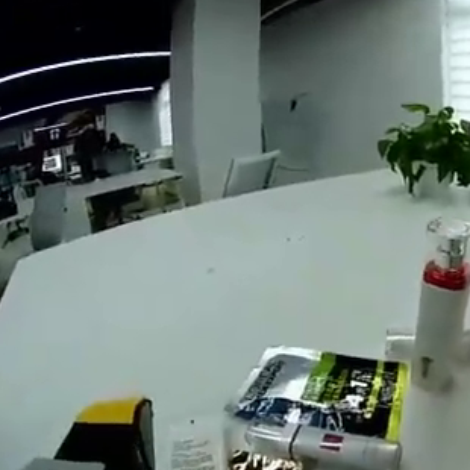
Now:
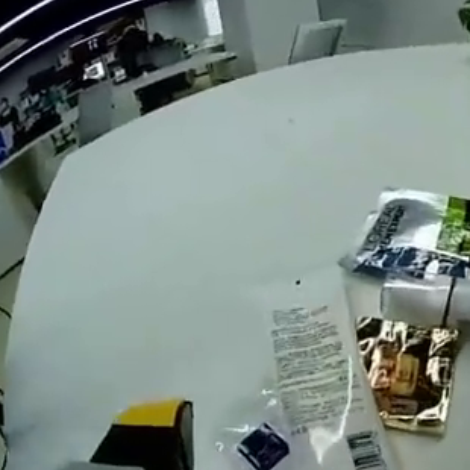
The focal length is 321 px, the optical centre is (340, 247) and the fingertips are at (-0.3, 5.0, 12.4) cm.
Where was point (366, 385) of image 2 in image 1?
out of view
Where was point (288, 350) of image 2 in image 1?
[180, 468]
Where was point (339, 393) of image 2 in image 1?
out of view
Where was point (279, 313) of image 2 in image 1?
[176, 442]
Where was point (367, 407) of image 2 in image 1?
out of view
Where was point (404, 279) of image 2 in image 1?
[264, 425]
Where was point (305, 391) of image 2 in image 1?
out of view
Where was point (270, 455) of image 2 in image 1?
out of view
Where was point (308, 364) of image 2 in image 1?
out of view
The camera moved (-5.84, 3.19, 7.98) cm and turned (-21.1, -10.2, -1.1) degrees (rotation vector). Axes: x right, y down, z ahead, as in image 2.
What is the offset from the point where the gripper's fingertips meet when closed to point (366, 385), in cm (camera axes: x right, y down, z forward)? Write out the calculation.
In image 1: out of view, so can't triangulate
Estimated depth ~ 14.7 cm
Right of the camera ~ 1.3 cm
Down from the camera ~ 6.8 cm
From the fingertips = (right, down, depth) - fingertips = (1.3, 6.8, 14.7) - (-0.3, 5.0, 12.4) = (1.6, 1.8, 2.3) cm
Would the fingertips close on that exact spot? no
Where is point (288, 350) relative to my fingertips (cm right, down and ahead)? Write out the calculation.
In image 1: (180, 468)
Lens distortion: too large to triangulate
Estimated depth ~ 16.2 cm
Right of the camera ~ -2.7 cm
Down from the camera ~ 5.5 cm
From the fingertips = (right, down, depth) - fingertips = (-2.7, 5.5, 16.2) - (-0.3, 5.0, 12.4) = (-2.4, 0.5, 3.8) cm
Would the fingertips close on that exact spot? no
